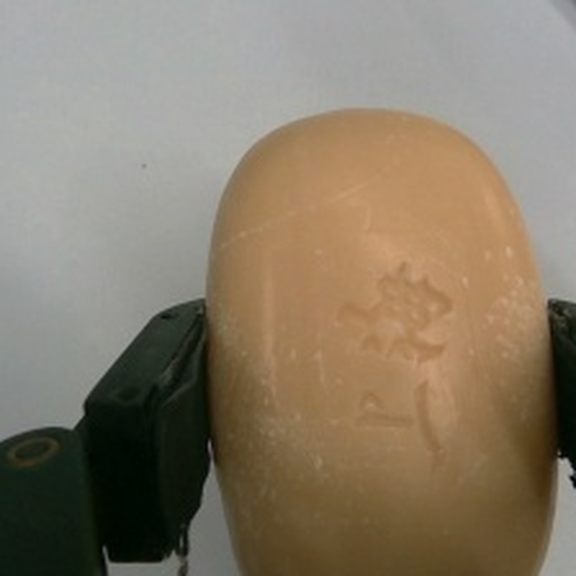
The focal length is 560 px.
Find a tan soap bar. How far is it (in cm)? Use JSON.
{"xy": [381, 387], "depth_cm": 7.6}
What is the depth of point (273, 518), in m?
0.077
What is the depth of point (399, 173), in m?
0.086
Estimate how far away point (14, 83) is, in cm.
18.4
